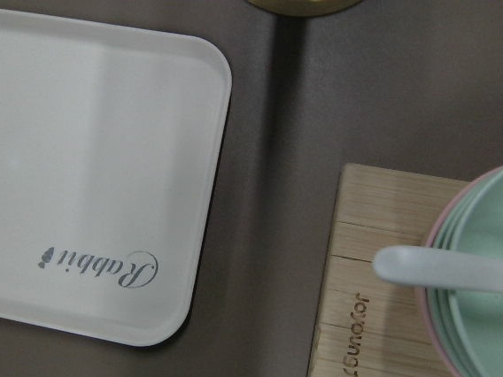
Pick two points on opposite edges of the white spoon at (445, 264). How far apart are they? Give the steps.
Real size ≈ 1.5 cm
Opposite edges: (444, 287), (447, 250)
Size in pixels = sqrt((447 - 444)^2 + (287 - 250)^2) = 37 px
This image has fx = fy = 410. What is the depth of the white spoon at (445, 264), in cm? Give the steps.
Depth = focal length * real size / size in pixels = 410 * 1.5 / 37 = 16.6 cm
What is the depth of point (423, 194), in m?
0.271
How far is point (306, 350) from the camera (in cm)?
27.8
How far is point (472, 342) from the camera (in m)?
0.191
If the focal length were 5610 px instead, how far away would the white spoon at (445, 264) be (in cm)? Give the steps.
Depth = focal length * real size / size in pixels = 5610 * 1.5 / 37 = 227.4 cm
